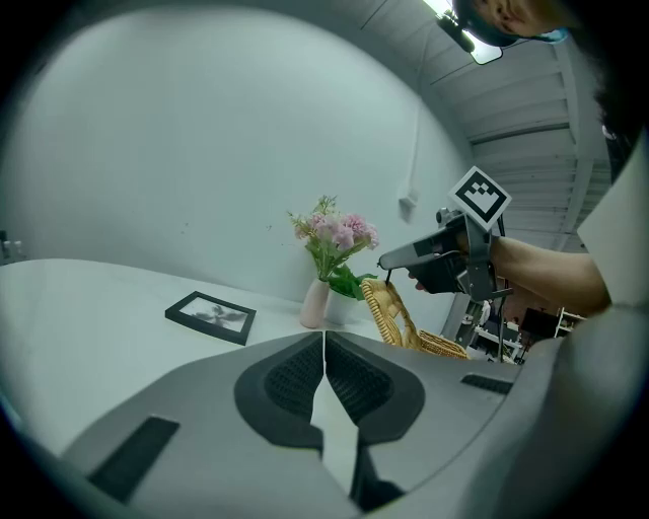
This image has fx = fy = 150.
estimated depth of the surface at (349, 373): 3.0 inches
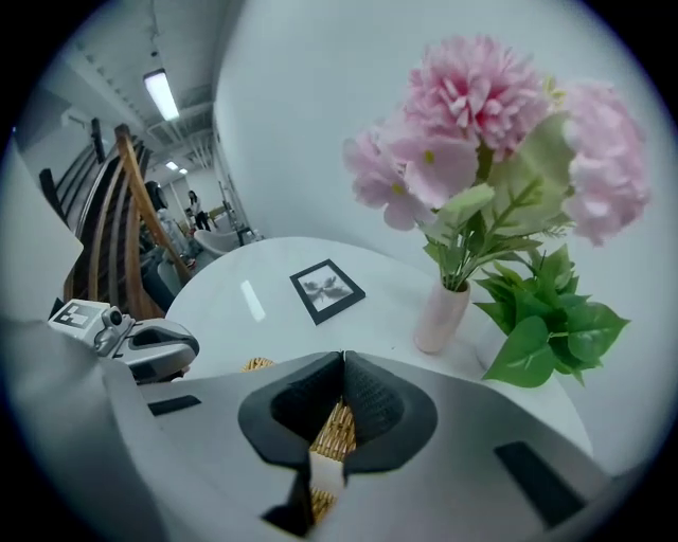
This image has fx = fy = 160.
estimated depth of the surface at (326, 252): 19.1 inches
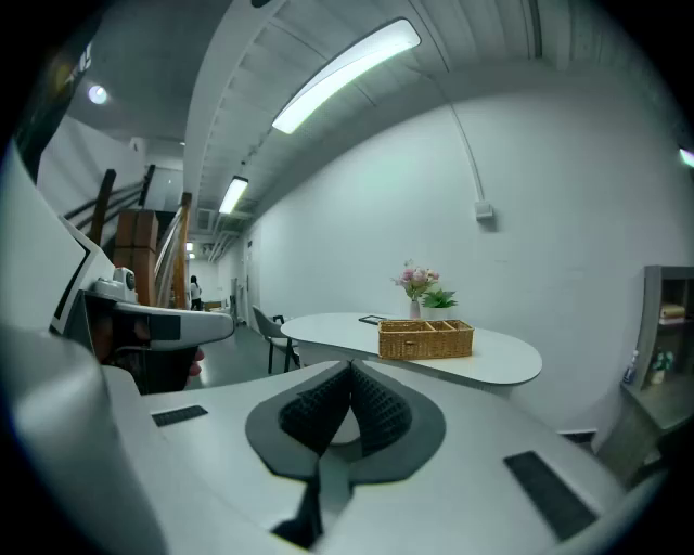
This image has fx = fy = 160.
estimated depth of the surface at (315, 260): 65.0 inches
